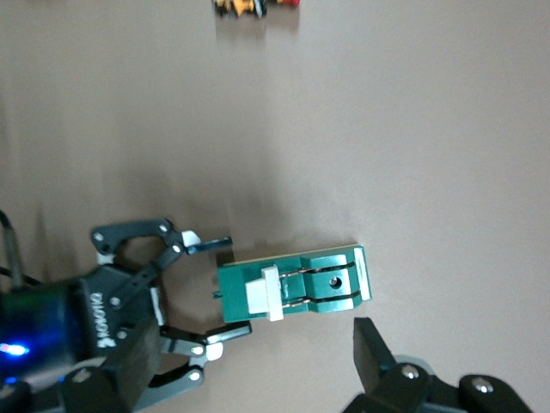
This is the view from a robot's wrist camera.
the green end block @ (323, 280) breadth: 4.5 cm
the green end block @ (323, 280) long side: 12.1 cm
